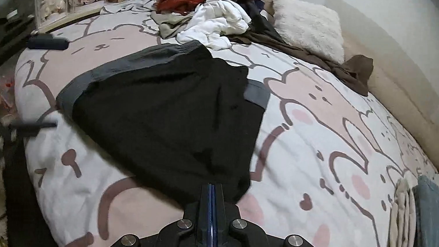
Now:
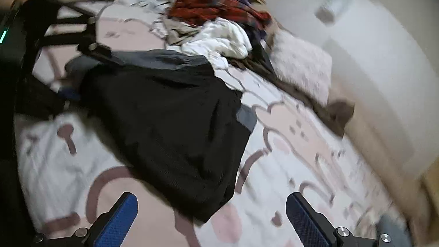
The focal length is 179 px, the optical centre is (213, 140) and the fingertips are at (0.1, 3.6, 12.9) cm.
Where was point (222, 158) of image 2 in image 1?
[232, 146]
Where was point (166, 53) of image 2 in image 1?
[155, 48]
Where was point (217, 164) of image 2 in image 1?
[227, 155]
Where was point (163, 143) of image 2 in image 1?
[165, 145]
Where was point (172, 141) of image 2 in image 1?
[175, 140]
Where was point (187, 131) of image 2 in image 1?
[189, 125]
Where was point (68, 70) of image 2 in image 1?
[59, 97]
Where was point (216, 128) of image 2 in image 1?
[221, 114]
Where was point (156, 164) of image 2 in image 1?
[158, 168]
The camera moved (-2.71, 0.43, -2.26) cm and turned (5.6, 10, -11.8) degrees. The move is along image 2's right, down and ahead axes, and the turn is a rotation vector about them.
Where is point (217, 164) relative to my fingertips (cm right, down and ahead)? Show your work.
Same point in image 1: (227, 155)
Lens distortion: small
With the camera's turn undone = (227, 155) rotated by (-5.6, -10, 11.8) degrees = (191, 172)
Shift in x = 191 − 217 = -26 px
Pixels from centre = 191 − 213 = -22 px
Depth = (focal length × move right − pixels from centre × move ahead) ÷ shift = (179 × (-2.71) − (-22) × (-2.26)) ÷ (-26) = (-485.09 − 49.72) ÷ (-26) = -534.81 ÷ (-26) = 20.6 cm
Right of the camera = (x − centre x) × depth ÷ focal length = (217 − 213) × 20.6 ÷ 179 = 0.5 cm
Down from the camera = (y − centre y) × depth ÷ focal length = (164 − 140) × 20.6 ÷ 179 = 2.8 cm
From the fingertips = (right, down, depth) − fingertips = (0.5, 2.8, 20.6) − (0.1, 3.6, 12.9) = (0.4, -0.8, 7.7) cm
If I closed now, would that point be between the fingertips? no
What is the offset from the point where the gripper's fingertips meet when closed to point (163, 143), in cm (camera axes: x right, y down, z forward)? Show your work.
Same point in image 1: (165, 145)
Lens distortion: small
With the camera's turn undone = (165, 145) rotated by (-5.6, -10, 11.8) degrees = (127, 149)
Shift in x = 127 − 163 = -36 px
Pixels from centre = 127 − 213 = -86 px
Depth = (focal length × move right − pixels from centre × move ahead) ÷ shift = (179 × (-2.71) − (-86) × (-2.26)) ÷ (-36) = (-485.09 − 194.36) ÷ (-36) = -679.45 ÷ (-36) = 18.9 cm
Right of the camera = (x − centre x) × depth ÷ focal length = (163 − 213) × 18.9 ÷ 179 = -5.3 cm
Down from the camera = (y − centre y) × depth ÷ focal length = (143 − 140) × 18.9 ÷ 179 = 0.3 cm
From the fingertips = (right, down, depth) − fingertips = (-5.3, 0.3, 18.9) − (0.1, 3.6, 12.9) = (-5.4, -3.3, 6.0) cm
If I closed now, would that point be between the fingertips? no
